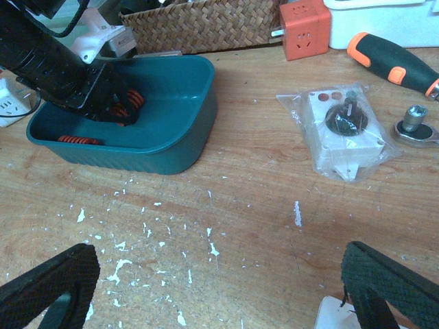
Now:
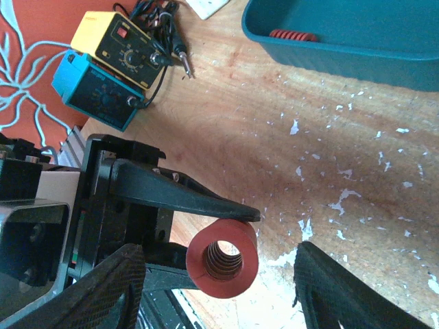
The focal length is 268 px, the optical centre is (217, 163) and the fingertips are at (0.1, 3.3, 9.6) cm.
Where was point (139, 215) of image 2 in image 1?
out of view
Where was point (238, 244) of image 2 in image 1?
out of view
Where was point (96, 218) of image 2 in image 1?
out of view
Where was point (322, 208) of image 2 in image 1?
[101, 282]
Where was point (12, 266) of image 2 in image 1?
out of view
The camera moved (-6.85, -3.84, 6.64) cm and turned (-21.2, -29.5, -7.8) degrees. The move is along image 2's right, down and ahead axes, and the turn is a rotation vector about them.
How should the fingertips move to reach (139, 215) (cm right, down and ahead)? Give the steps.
Same point in image 1: out of view, so can't triangulate
Depth by eye ≈ 17.5 cm
Right of the camera = (x - centre x) * depth / focal length = (139 - 217) * 17.5 / 268 = -5.1 cm
Down from the camera = (y - centre y) * depth / focal length = (215 - 163) * 17.5 / 268 = 3.4 cm
From the fingertips = (right, down, depth) - fingertips = (-5.1, 3.4, 17.5) - (0.1, 3.3, 9.6) = (-5.2, 0.1, 7.9) cm
Is that point where the fingertips would close? no
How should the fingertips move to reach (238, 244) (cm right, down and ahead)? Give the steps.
Same point in image 1: out of view, so can't triangulate
Depth by eye ≈ 10.8 cm
Right of the camera = (x - centre x) * depth / focal length = (238 - 217) * 10.8 / 268 = 0.8 cm
Down from the camera = (y - centre y) * depth / focal length = (244 - 163) * 10.8 / 268 = 3.3 cm
From the fingertips = (right, down, depth) - fingertips = (0.8, 3.3, 10.8) - (0.1, 3.3, 9.6) = (0.7, 0.0, 1.2) cm
Is that point where the fingertips would close? maybe
